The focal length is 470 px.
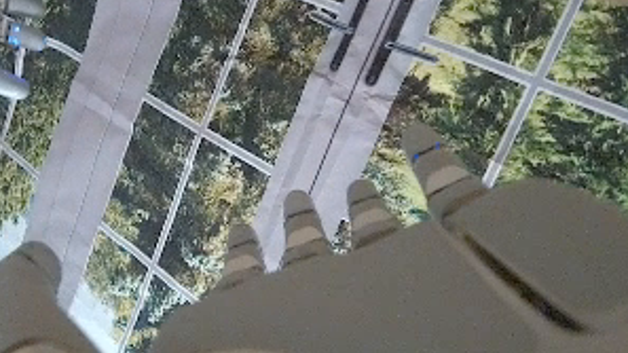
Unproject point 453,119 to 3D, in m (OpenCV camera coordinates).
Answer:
(0.141, -0.057, 0.523)

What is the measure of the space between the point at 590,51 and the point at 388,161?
0.208m

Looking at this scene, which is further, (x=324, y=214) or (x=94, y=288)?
(x=94, y=288)

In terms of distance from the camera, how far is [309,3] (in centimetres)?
57.0

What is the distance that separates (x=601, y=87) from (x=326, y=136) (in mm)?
263

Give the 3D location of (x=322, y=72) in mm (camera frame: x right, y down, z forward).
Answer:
(6, -115, 564)

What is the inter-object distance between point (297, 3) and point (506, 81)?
24.7cm

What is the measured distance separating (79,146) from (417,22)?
527mm

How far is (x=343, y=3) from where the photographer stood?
55.7cm

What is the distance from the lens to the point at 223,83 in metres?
0.610

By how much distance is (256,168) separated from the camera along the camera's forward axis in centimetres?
59.5

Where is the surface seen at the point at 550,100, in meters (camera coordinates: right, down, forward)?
(0.223, -0.070, 0.499)

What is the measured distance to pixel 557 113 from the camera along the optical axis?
0.497 metres

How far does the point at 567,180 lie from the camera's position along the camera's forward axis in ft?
1.629

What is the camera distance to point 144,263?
0.660m

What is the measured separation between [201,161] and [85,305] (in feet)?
0.985

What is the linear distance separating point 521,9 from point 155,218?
0.503m

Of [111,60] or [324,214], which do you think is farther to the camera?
[111,60]

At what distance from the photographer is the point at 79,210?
0.703 meters

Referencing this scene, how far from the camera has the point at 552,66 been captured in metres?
0.497
